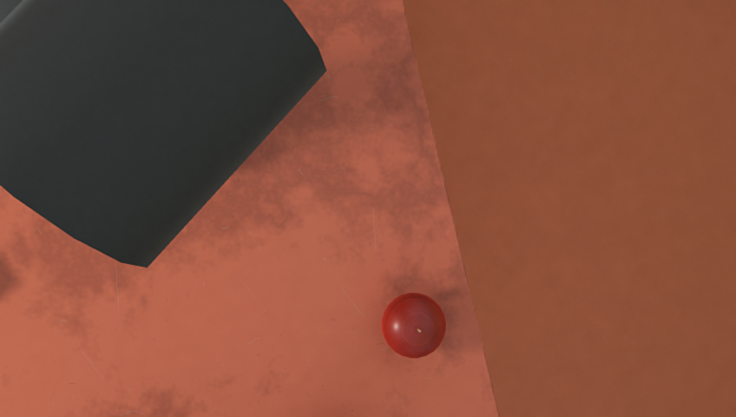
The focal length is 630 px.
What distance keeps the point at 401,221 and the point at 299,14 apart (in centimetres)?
28.0

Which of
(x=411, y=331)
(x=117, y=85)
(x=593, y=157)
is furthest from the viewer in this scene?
(x=593, y=157)

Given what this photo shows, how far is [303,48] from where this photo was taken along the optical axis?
247 mm

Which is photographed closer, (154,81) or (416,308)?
(154,81)

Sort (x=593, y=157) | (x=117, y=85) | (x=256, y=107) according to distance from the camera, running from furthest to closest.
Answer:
(x=593, y=157) > (x=256, y=107) > (x=117, y=85)

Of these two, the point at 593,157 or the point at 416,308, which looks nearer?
the point at 416,308

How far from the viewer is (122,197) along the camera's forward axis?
0.749 ft

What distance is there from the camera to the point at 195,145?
0.237 meters

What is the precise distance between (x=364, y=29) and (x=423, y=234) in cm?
26.1

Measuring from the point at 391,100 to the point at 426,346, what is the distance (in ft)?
0.970

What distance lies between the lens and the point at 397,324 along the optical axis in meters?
0.694

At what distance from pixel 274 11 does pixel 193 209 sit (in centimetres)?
8.8

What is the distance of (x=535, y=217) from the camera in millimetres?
1676

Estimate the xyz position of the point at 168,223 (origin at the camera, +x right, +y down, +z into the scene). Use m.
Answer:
(-0.080, 0.006, 0.253)

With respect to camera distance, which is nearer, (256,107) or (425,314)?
(256,107)

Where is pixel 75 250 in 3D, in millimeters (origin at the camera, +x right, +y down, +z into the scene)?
(-341, 49, 731)

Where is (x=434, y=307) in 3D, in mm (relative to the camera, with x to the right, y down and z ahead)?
(75, 111, 706)

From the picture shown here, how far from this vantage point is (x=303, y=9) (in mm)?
762

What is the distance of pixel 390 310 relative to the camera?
0.709 meters

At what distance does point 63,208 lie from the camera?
0.220m

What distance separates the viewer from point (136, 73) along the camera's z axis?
0.714ft

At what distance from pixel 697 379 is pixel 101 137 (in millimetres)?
1838

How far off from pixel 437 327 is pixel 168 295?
1.033 feet
